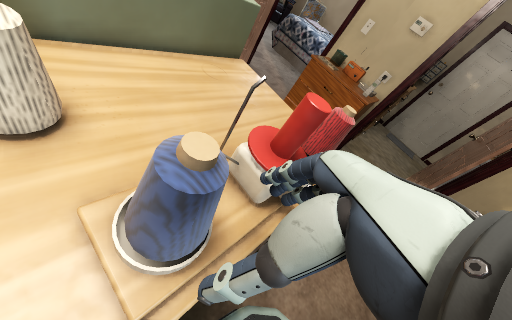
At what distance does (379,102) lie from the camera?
2033mm

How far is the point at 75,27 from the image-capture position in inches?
13.58

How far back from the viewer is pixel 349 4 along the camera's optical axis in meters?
4.950

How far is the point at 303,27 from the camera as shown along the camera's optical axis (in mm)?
3609

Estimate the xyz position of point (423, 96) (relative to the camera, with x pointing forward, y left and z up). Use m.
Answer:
(3.777, -3.114, 1.181)

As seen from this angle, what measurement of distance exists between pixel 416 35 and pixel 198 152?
236.9cm

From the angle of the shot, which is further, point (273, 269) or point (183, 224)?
point (183, 224)

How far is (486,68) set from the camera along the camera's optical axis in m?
3.202

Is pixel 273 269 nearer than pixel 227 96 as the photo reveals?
Yes

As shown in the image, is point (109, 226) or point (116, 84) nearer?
point (109, 226)

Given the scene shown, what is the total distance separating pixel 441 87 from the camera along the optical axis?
11.774ft

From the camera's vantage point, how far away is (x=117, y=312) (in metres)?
0.176

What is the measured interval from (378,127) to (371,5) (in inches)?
108.28

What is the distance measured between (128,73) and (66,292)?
0.342m

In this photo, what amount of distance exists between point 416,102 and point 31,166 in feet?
16.527

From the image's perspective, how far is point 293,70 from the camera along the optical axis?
12.667 ft

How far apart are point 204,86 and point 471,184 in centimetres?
240.0

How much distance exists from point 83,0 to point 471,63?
16.284 ft

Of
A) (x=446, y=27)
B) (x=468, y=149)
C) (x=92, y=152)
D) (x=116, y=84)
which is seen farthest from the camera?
(x=468, y=149)

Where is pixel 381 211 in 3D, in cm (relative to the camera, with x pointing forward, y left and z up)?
(6.1, -3.8, -1.6)

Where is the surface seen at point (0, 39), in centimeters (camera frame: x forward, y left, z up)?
(16.9, 21.2, 10.0)

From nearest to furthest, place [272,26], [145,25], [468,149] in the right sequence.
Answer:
[145,25], [468,149], [272,26]

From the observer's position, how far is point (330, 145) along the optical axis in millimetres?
439
